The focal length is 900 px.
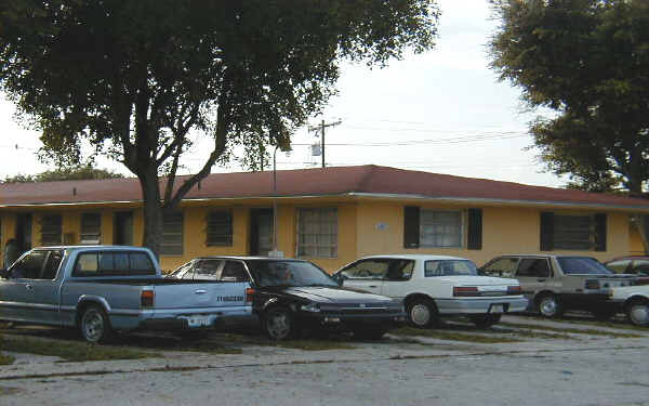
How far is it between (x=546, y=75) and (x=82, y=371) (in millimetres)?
30776

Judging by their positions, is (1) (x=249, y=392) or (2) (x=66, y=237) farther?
(2) (x=66, y=237)

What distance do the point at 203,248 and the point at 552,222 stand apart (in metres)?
11.4

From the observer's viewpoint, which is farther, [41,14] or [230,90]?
[230,90]

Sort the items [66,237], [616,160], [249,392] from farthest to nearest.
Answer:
[616,160], [66,237], [249,392]

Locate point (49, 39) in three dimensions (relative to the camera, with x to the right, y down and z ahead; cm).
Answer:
(-569, -337, 1856)

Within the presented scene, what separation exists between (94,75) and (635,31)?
2354cm

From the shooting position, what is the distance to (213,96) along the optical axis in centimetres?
2047

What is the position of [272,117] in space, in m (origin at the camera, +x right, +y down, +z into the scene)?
(-1.19, -1.95, 20.47)

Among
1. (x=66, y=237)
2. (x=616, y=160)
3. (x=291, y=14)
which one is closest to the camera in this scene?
(x=291, y=14)

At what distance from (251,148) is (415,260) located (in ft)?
18.9

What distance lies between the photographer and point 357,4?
1808cm

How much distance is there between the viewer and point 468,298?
17.1 m

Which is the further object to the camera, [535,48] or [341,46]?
[535,48]

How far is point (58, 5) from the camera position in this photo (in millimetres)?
18031

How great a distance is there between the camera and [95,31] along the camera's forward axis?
18.6 meters

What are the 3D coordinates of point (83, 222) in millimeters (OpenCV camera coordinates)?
(-8654, 700, 32312)

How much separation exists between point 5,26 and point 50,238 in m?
17.6

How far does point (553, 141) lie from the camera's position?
40.0 metres

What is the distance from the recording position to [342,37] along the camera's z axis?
1898 centimetres

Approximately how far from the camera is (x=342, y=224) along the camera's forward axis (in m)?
25.3

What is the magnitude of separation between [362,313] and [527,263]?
768 cm

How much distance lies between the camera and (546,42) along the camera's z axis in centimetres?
3722
